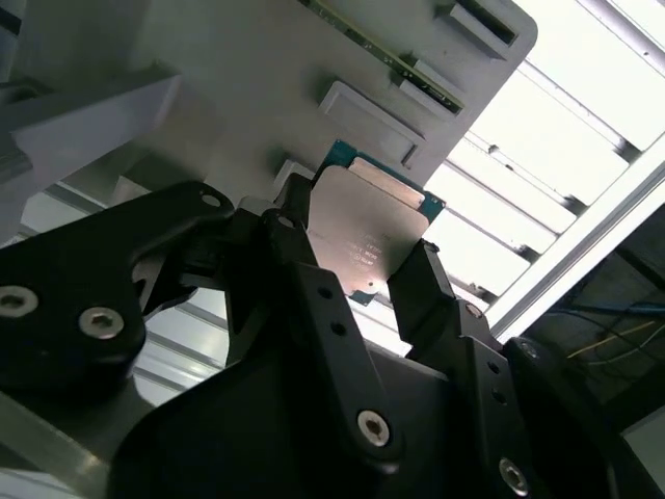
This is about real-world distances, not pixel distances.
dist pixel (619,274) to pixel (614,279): 0.02 metres
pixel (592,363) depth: 1.38 metres
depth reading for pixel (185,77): 0.21 metres
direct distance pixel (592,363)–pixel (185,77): 1.59 metres
